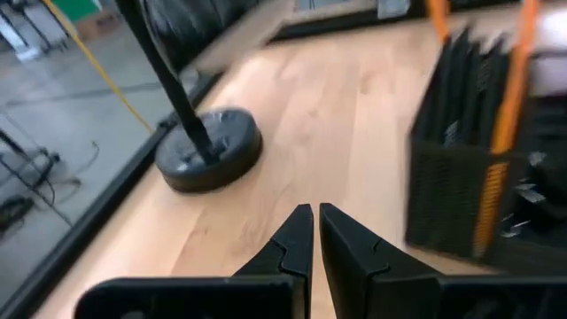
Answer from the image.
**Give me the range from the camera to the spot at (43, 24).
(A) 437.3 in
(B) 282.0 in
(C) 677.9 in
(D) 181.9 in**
D

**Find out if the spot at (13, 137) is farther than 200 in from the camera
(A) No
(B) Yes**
A

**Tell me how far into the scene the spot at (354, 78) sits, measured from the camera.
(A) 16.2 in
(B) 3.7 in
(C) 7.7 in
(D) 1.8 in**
A

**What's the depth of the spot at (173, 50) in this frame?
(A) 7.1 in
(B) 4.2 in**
A

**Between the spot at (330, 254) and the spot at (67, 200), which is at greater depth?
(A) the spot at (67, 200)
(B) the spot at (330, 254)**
A

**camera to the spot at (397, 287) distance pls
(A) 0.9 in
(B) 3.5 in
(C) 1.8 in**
C

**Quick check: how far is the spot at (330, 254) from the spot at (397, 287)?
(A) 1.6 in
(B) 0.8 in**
A

